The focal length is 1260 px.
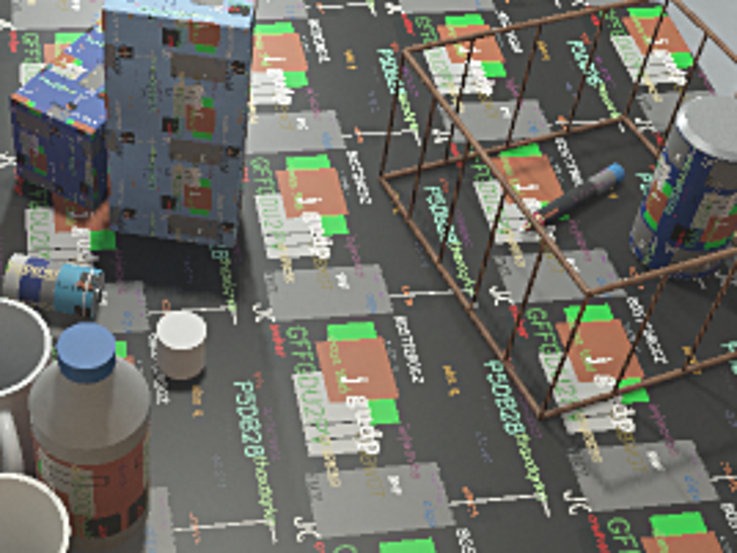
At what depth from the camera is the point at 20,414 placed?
0.700 m

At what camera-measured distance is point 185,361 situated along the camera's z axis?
0.800 meters

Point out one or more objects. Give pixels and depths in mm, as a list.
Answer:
- cap (180, 345): 792 mm
- bottle (94, 438): 644 mm

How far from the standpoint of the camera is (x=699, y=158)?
85.1 cm

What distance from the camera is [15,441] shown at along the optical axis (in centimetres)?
67.7
